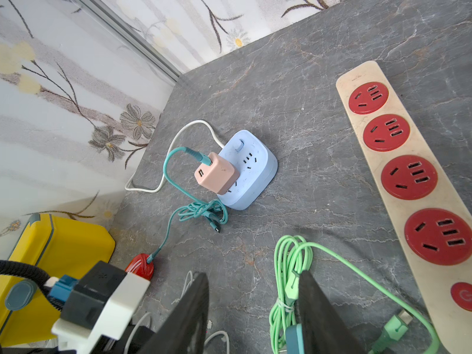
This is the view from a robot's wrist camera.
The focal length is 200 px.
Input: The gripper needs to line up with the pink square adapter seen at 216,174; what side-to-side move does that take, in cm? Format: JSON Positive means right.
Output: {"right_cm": -4.4}
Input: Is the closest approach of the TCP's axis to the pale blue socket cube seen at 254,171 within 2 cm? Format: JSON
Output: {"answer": false}
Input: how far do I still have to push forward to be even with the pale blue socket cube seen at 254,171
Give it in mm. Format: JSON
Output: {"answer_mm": 179}
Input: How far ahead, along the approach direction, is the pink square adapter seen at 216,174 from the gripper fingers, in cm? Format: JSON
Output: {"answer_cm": 16.5}
